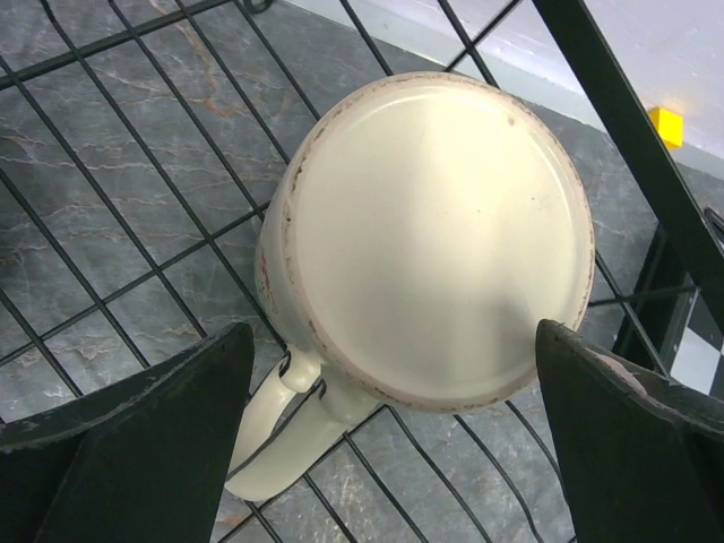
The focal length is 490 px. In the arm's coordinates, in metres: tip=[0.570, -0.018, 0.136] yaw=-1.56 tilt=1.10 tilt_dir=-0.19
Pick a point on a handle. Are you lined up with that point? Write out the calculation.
Handle: pixel (273, 460)
Where the gripper would land, going straight down: (392, 333)
Offset right in the image ≈ -0.029 m
Offset up in the image ≈ -0.040 m
Image right, in the arm's axes = (cos(yaw), sin(yaw)) = (cos(-1.56), sin(-1.56)) = (0.011, -1.000)
Image up, in the arm's axes = (-sin(yaw), cos(yaw)) = (1.000, 0.011)
Move = offset right × image right + offset up × image up = -0.029 × (0.011, -1.000) + (-0.040) × (1.000, 0.011) = (-0.040, 0.029) m
Target = tip + move = (0.570, -0.018) + (-0.040, 0.029) = (0.530, 0.011) m
Distance to move = √((-0.040)² + 0.029²) = 0.049 m
Lined up (within 0.02 m)? 0.049 ≥ 0.02, so no
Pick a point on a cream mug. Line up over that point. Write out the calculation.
Cream mug: pixel (425, 240)
Where the gripper would land, going straight down: (392, 333)
Offset right in the image ≈ 0.003 m
Offset up in the image ≈ 0.026 m
Image right, in the arm's axes = (cos(yaw), sin(yaw)) = (cos(-1.56), sin(-1.56)) = (0.011, -1.000)
Image up, in the arm's axes = (-sin(yaw), cos(yaw)) = (1.000, 0.011)
Move = offset right × image right + offset up × image up = 0.003 × (0.011, -1.000) + 0.026 × (1.000, 0.011) = (0.026, -0.003) m
Target = tip + move = (0.570, -0.018) + (0.026, -0.003) = (0.596, -0.021) m
Distance to move = √(0.026² + (-0.003)²) = 0.026 m
Already lined up (within 0.02 m)? 0.026 ≥ 0.02, so no
